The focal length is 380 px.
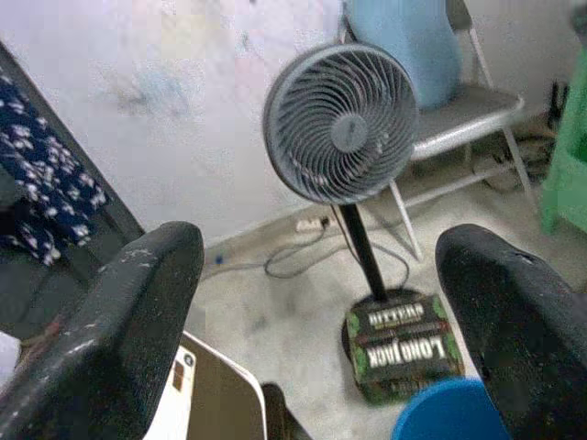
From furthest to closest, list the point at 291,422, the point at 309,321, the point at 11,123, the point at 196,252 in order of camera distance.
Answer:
the point at 309,321
the point at 11,123
the point at 291,422
the point at 196,252

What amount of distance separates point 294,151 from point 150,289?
0.553m

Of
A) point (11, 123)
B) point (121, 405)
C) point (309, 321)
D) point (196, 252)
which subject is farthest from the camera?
point (309, 321)

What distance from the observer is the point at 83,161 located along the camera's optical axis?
3.950 ft

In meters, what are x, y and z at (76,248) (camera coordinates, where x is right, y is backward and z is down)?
(-0.607, -1.016, 0.075)

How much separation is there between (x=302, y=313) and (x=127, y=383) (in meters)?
1.142

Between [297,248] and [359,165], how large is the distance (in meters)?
0.803

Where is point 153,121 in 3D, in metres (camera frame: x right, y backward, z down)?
(-0.485, -1.246, -0.336)

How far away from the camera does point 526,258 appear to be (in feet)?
0.240

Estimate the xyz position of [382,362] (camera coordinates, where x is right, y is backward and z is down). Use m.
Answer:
(0.189, -0.830, 0.314)

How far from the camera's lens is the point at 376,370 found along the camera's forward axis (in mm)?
824

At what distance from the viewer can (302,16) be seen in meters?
1.194

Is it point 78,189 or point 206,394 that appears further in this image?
point 78,189

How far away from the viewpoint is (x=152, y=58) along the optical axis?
45.71 inches

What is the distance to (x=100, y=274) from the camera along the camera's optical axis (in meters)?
0.064

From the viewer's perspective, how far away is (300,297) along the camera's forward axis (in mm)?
1224

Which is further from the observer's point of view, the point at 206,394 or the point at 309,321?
the point at 309,321

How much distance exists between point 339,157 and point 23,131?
809 mm

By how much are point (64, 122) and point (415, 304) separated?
1.196m

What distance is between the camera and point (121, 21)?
1.098 metres

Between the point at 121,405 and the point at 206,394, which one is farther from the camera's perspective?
the point at 206,394

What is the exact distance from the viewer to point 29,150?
0.908 m

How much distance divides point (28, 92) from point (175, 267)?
4.315 ft
